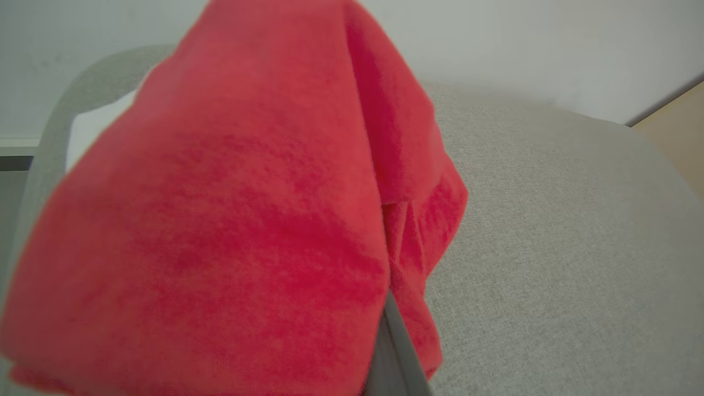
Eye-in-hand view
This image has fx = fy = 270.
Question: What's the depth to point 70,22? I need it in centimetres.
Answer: 25.7 centimetres

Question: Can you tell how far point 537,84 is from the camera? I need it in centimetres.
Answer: 44.2 centimetres

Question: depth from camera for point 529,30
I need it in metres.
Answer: 0.357 metres

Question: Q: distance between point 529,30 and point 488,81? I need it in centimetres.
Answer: 8.2 centimetres

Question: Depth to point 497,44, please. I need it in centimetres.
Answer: 36.9 centimetres

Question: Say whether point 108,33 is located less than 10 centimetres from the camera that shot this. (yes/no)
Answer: no

